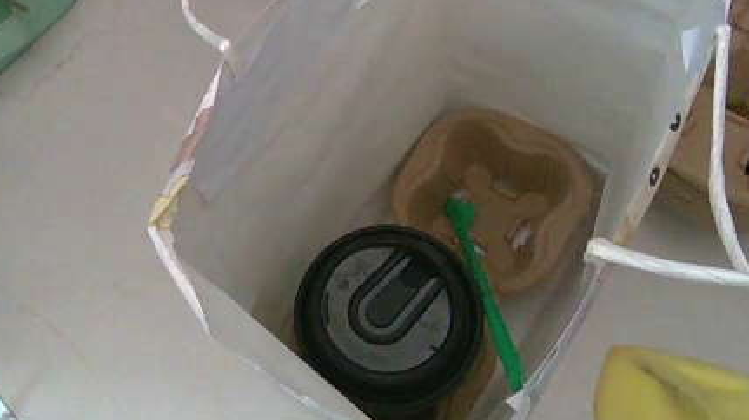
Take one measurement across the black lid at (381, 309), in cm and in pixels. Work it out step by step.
Physical size ≈ 8.6 cm
Endpoints: (318, 256), (462, 376)
Size in the image = √((462 - 318)² + (376 - 256)²) = 187 px
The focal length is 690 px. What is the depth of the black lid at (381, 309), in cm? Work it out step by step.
Depth = focal length × physical size / size in the image = 690 × 8.6 / 187 = 31.7 cm
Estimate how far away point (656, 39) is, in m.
0.289
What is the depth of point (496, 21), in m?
0.360
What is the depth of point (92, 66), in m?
0.587
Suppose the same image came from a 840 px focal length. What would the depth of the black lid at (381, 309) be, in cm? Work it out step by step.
Depth = focal length × physical size / size in the image = 840 × 8.6 / 187 = 38.6 cm
